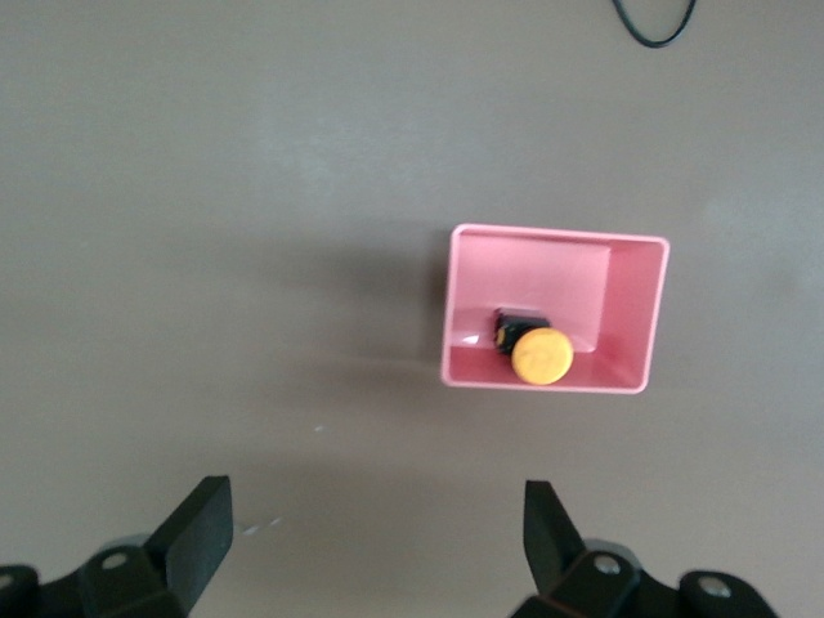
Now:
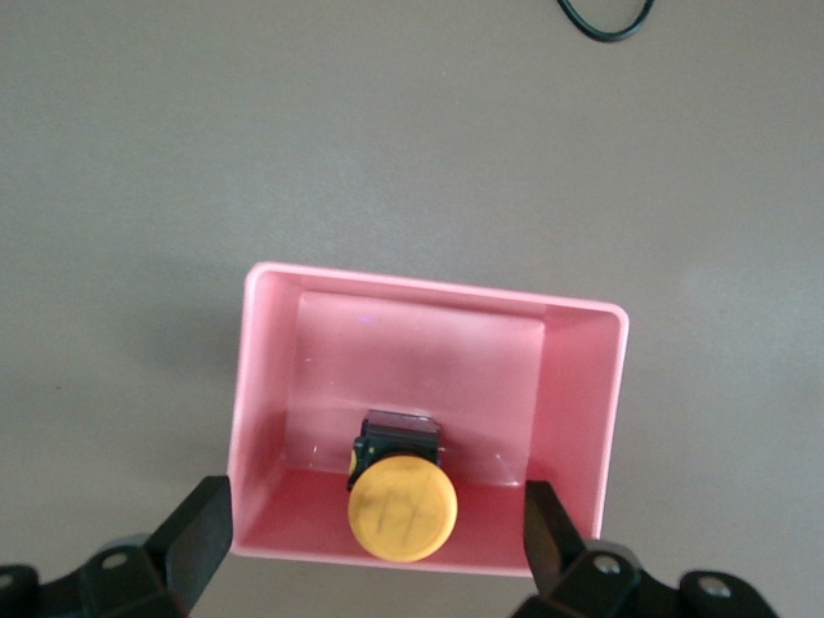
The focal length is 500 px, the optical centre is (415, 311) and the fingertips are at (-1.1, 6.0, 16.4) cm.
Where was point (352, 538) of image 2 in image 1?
[511, 374]
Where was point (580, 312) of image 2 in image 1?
[636, 242]
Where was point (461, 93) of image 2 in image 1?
[555, 93]
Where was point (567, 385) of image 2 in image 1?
[626, 287]
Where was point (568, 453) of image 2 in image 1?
[628, 327]
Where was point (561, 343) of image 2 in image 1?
[622, 260]
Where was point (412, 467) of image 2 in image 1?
[549, 333]
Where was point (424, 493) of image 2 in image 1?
[555, 346]
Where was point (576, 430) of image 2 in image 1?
[633, 313]
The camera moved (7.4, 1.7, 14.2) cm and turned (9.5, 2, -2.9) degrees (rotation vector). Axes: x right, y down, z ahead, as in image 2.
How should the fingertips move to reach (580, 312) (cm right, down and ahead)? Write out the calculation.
In image 1: (636, 242)
Lens distortion: small, but the parallax is too slight for a reliable depth
Estimated depth ≈ 19.9 cm
Right of the camera = (x − centre x) × depth / focal length = (580 − 415) × 19.9 / 500 = 6.6 cm
Down from the camera = (y − centre y) × depth / focal length = (312 − 311) × 19.9 / 500 = 0.0 cm
Offset = (right, down, depth) − fingertips = (6.6, 0.0, 19.9) − (-1.1, 6.0, 16.4) = (7.7, -6.0, 3.5) cm
Would the fingertips close on that exact spot? no
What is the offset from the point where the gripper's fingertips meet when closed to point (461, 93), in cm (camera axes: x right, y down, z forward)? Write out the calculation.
In image 1: (555, 93)
Lens distortion: small
With the camera's turn undone = (555, 93) rotated by (-9.5, -2, 2.9) degrees = (537, 194)
Shift in y = 194 − 93 = 101 px
Pixels from centre = 194 − 311 = -117 px
Depth = (focal length × move down − pixels from centre × move ahead) / shift = (500 × 1.7 − (-117) × 14.2) / 101 = (850 − (-1661.4)) / 101 = 2511.4 / 101 = 24.9 cm
Right of the camera = (x − centre x) × depth / focal length = (461 − 415) × 24.9 / 500 = 2.3 cm
Down from the camera = (y − centre y) × depth / focal length = (93 − 311) × 24.9 / 500 = -10.9 cm
Offset = (right, down, depth) − fingertips = (2.3, -10.9, 24.9) − (-1.1, 6.0, 16.4) = (3.4, -16.9, 8.5) cm
Would the fingertips close on that exact spot? no
